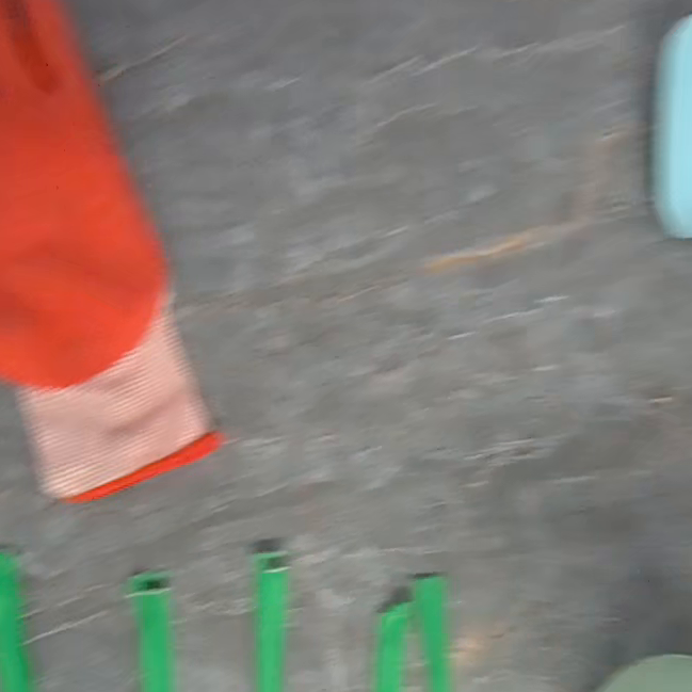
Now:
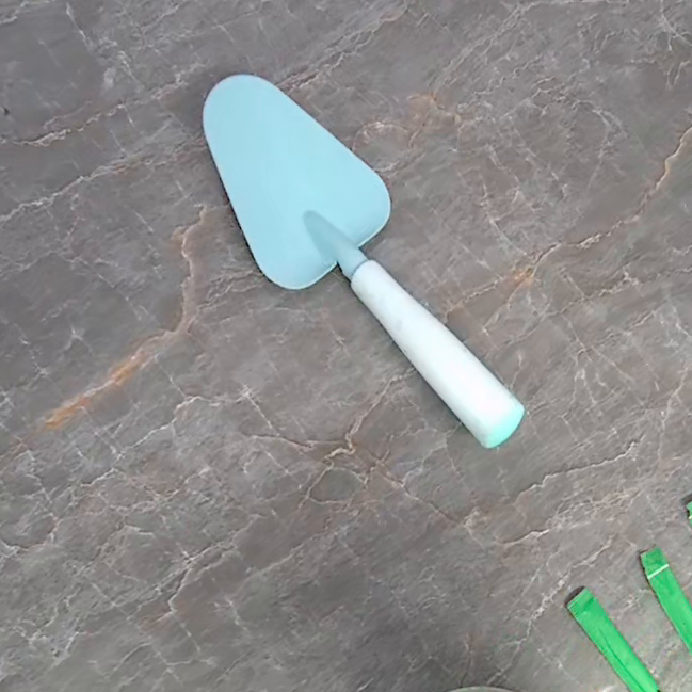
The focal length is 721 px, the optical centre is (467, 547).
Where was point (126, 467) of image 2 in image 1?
[483, 336]
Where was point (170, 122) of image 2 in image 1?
[623, 26]
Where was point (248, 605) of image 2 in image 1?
[544, 505]
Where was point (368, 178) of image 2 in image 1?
out of view
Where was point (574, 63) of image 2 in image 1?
out of view
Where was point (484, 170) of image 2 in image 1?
out of view
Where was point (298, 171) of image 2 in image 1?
out of view
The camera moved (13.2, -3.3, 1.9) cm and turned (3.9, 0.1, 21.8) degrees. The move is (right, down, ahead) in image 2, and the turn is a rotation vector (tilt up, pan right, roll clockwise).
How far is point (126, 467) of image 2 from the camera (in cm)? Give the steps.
In image 1: (483, 336)
Lens distortion: small, but non-square pixels can throw off triangulation
Estimated depth ~ 32.8 cm
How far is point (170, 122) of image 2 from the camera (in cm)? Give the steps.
In image 1: (623, 26)
Lens distortion: small, but non-square pixels can throw off triangulation
Estimated depth ~ 35.1 cm
